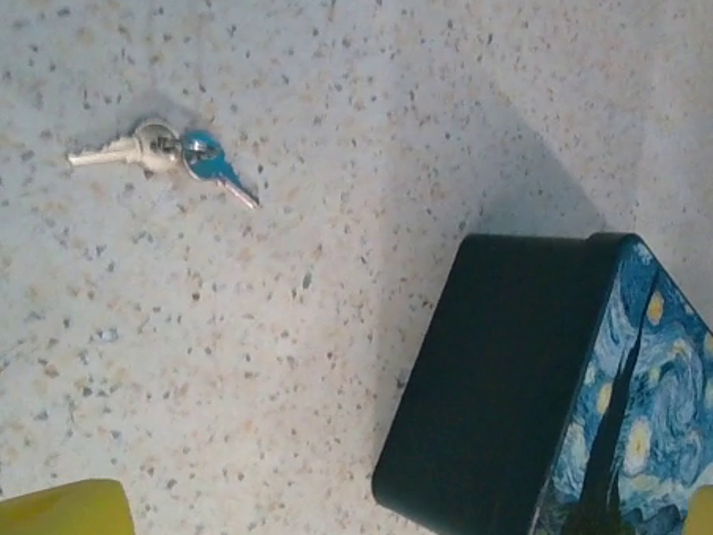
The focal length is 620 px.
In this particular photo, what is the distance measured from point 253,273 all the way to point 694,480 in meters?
0.231

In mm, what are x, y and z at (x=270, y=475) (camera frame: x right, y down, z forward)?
(-29, 72, 211)

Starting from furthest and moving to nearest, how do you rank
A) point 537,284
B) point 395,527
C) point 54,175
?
1. point 395,527
2. point 537,284
3. point 54,175

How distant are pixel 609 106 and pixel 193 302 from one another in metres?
0.270

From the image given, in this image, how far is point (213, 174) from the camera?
0.189m

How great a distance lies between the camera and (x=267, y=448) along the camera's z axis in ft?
0.688

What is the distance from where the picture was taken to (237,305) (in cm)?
19.9

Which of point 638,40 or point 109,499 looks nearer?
point 109,499

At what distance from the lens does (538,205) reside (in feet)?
1.003

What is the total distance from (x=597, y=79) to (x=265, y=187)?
224 millimetres

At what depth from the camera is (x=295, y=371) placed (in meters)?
0.215

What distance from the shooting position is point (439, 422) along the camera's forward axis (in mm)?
231

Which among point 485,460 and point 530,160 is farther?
point 530,160

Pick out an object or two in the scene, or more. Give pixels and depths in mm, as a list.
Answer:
- table [84,384]: 170 mm
- tin [499,384]: 220 mm

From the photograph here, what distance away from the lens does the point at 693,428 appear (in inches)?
10.62

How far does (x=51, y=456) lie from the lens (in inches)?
6.52

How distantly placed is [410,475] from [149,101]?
0.157 meters

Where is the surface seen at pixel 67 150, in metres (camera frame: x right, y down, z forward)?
(-0.074, -0.030, 0.164)
